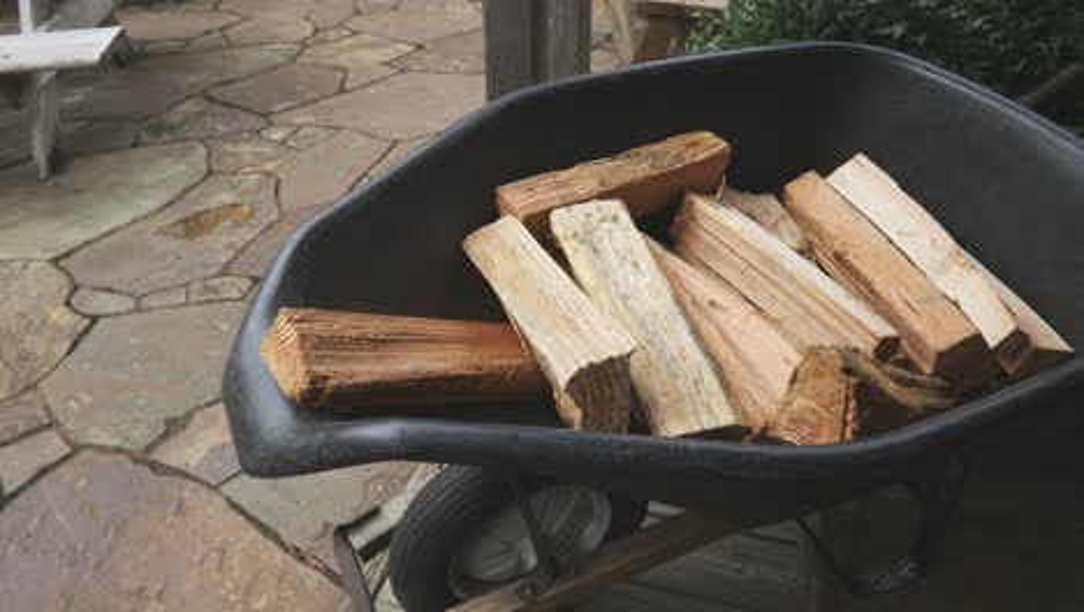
(1) the firewood at (394, 360) broader than 0.2 meters
a. Yes
b. No
Solution: b
(2) How much is the width of the bench leg at (42, 121)?
a. 0.03 meters
b. 0.07 meters
c. 0.05 meters
d. 0.11 meters
Solution: b
(3) Which is nearer in depth, the stone slab at (181, 237) or the firewood at (394, 360)?
a. the stone slab
b. the firewood
Solution: b
